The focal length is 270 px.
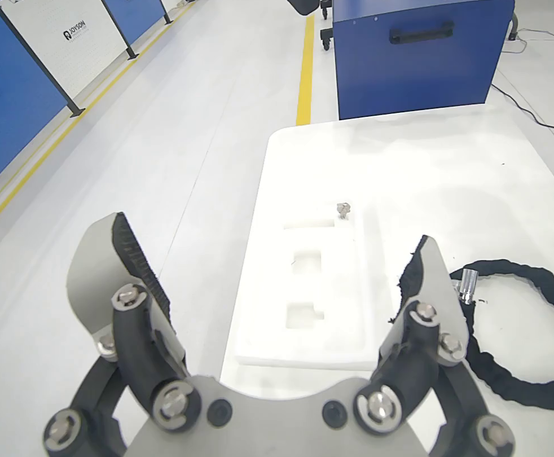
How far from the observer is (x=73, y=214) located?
5.806ft

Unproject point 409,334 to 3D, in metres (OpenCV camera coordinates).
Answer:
(0.040, 0.032, 0.080)

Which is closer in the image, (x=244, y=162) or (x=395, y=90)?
(x=395, y=90)

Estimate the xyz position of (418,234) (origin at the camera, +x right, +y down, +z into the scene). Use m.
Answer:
(0.253, 0.012, 0.477)

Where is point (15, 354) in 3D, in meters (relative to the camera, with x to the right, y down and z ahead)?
(-1.263, 0.609, 1.227)

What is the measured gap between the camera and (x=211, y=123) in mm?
2059

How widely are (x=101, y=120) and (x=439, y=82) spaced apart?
2.985m

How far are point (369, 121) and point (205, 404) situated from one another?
775 millimetres

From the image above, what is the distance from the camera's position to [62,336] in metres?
1.233

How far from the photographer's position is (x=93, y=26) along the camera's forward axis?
9.986ft

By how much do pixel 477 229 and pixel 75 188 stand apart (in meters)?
2.406

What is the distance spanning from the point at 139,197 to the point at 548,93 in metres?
2.606

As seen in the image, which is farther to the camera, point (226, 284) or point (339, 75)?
point (226, 284)

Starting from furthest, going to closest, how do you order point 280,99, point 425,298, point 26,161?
point 26,161 → point 280,99 → point 425,298

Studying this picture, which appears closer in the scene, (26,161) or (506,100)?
(506,100)

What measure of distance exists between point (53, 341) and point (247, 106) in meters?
1.911

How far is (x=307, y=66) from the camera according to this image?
227.9 cm

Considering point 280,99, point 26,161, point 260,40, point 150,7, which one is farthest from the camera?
point 150,7

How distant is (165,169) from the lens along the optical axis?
183.5cm

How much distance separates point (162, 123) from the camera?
2.252m

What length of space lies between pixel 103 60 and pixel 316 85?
9.605ft

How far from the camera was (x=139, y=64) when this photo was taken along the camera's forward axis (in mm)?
3397

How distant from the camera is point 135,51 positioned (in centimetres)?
384.1
